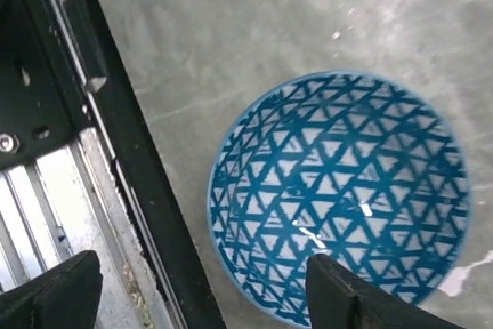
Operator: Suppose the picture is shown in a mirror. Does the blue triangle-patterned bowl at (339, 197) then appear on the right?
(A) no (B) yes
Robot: A
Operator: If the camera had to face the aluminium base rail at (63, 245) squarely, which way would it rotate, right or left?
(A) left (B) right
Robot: A
